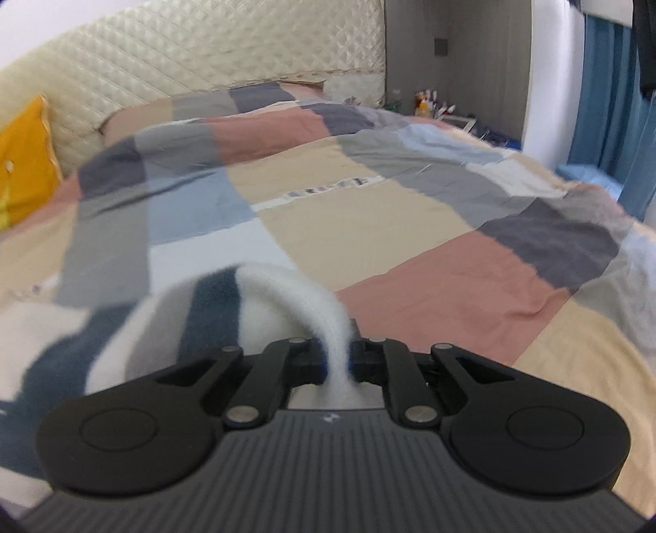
**At which pixel can you see a patchwork quilt, and how far away, in cm?**
[368, 213], 43.2 cm

**Could you work out the distance between the spot at pixel [292, 176] and the spot at pixel [397, 91]? In cm, please.**
About 89.5 cm.

**Tell me which of the spot at pixel [426, 320] and the spot at pixel [198, 10] is more distant from the lens.**
The spot at pixel [198, 10].

**the depth at the cream quilted headboard at [197, 53]? In cm, please.**
About 73.8 cm.

